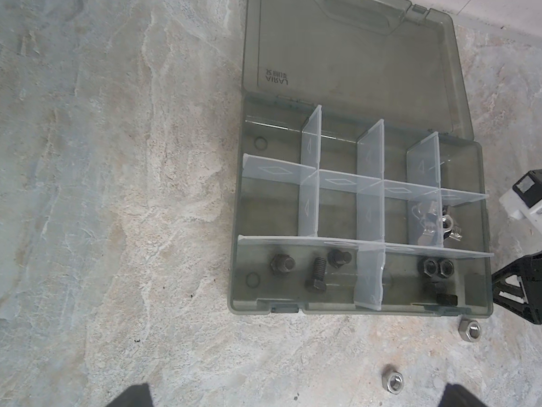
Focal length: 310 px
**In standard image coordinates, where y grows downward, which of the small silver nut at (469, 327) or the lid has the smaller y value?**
the lid

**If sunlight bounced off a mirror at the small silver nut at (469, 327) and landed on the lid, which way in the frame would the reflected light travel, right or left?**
left

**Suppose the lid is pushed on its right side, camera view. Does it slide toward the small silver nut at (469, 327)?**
no

